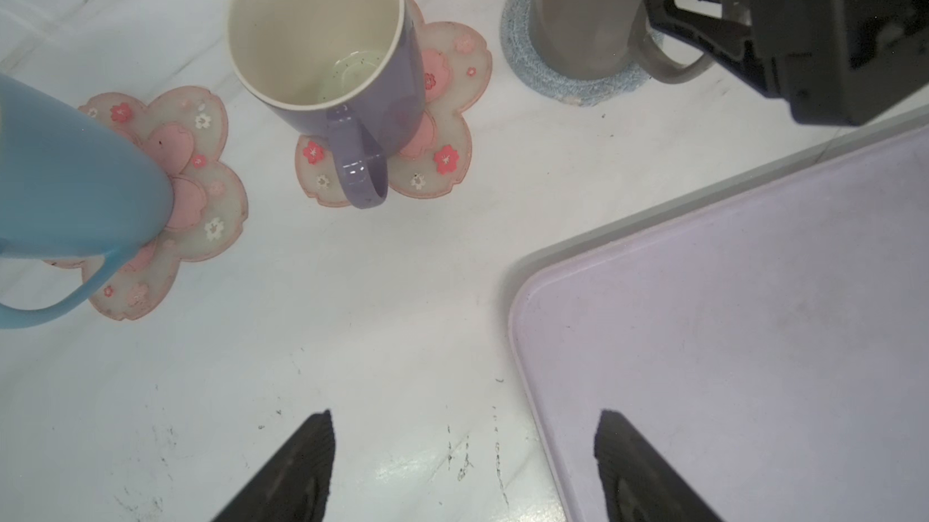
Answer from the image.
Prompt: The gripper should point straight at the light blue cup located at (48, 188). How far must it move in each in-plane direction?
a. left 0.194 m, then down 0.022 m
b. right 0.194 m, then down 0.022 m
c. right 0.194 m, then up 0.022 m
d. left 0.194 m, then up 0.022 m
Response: d

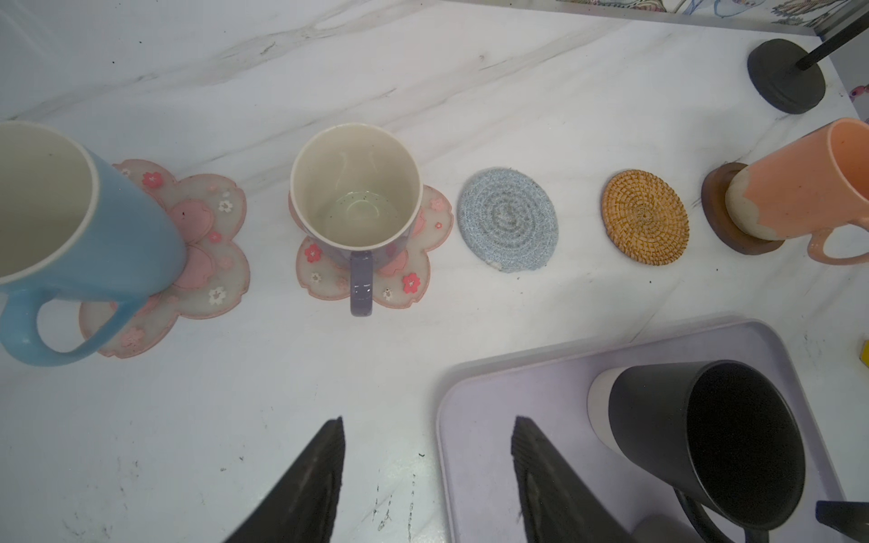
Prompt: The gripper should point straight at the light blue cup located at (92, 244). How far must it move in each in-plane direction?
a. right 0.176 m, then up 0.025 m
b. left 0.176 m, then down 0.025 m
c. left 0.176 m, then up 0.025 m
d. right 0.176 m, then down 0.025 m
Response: c

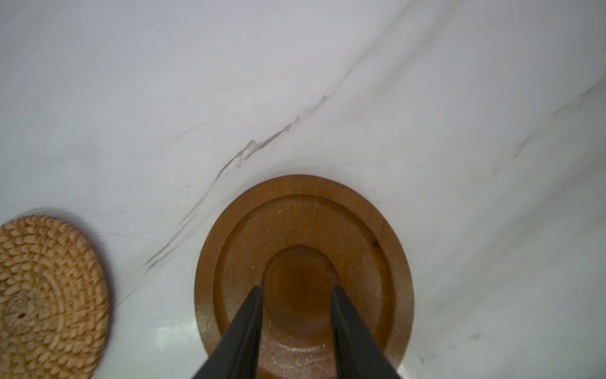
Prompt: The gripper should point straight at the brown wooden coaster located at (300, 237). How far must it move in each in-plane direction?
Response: Right 0.001 m, then up 0.015 m

